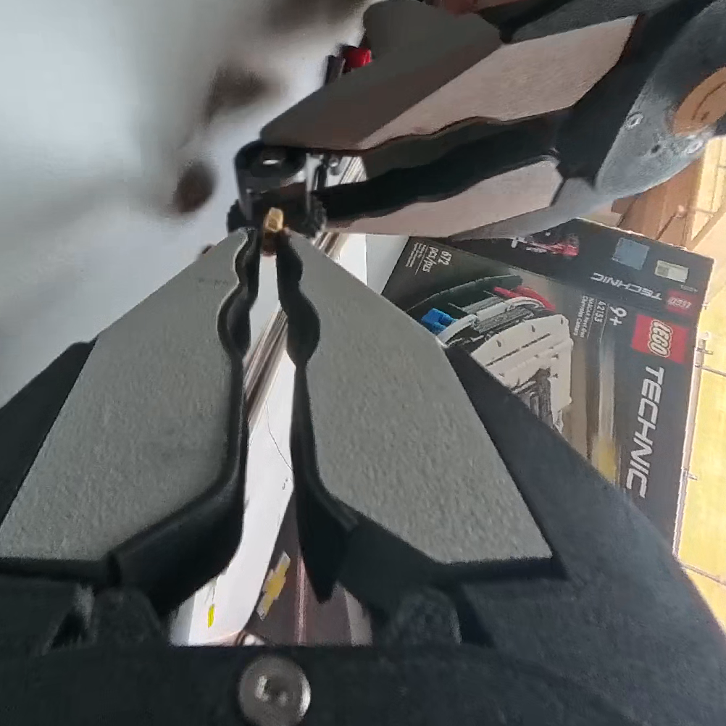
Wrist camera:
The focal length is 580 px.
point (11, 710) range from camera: 0.048 m
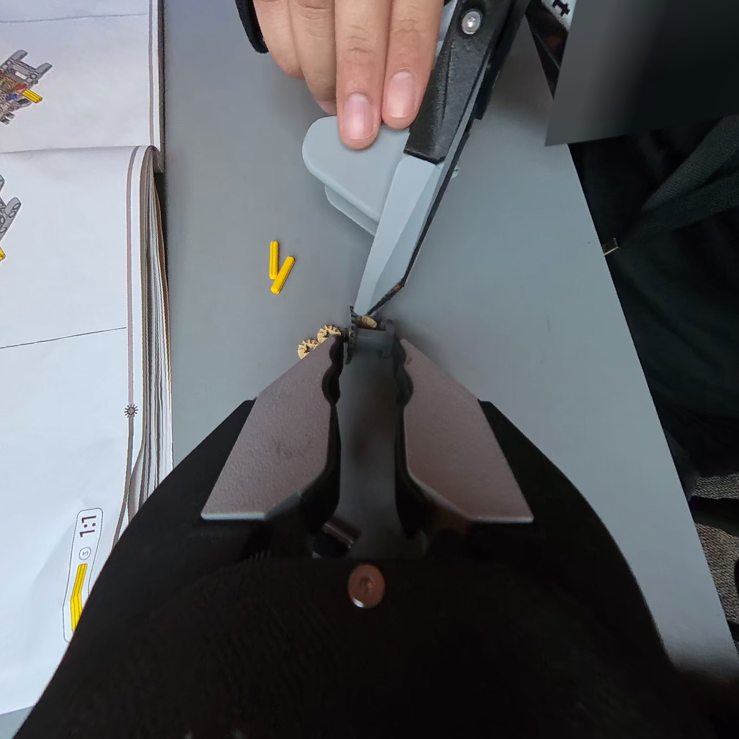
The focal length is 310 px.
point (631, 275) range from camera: 0.226 m
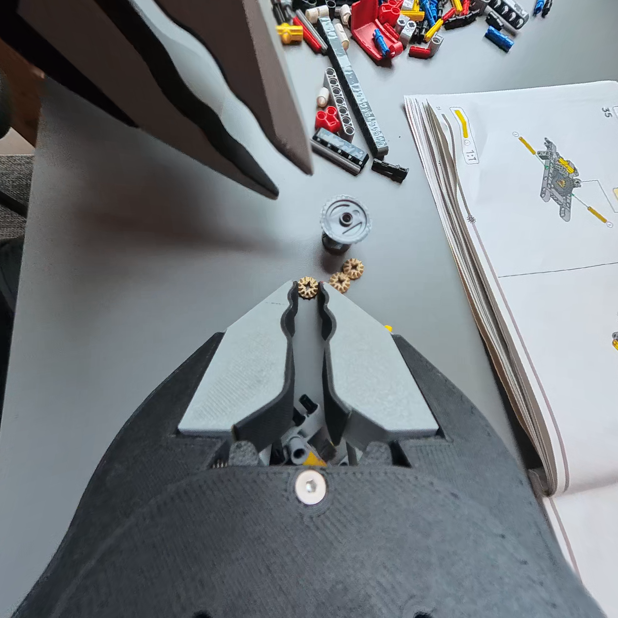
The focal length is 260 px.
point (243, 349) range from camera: 0.088 m
